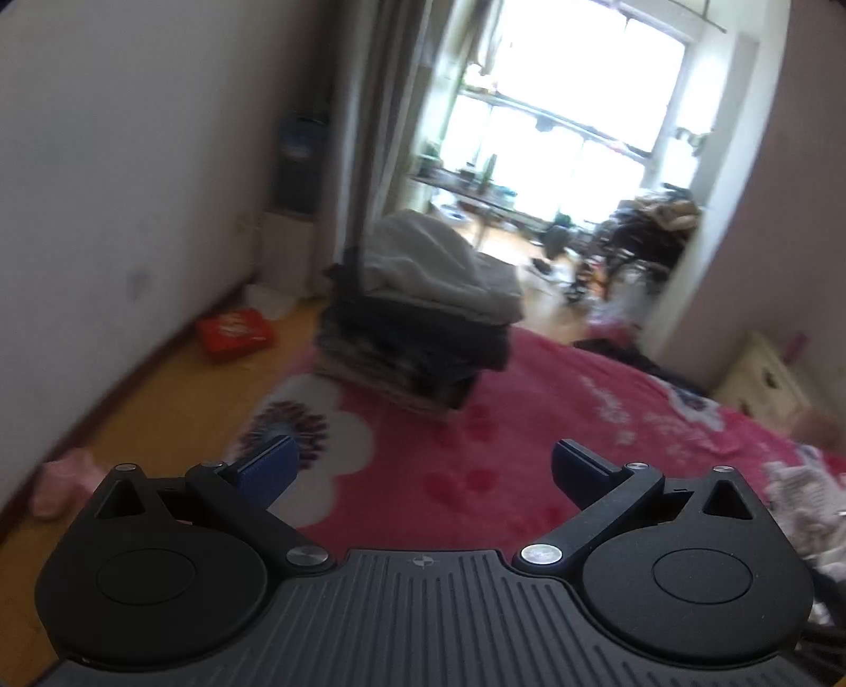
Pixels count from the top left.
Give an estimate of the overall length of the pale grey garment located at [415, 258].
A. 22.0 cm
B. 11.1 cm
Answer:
A
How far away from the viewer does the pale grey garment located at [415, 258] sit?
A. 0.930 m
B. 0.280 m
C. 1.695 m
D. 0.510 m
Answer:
D
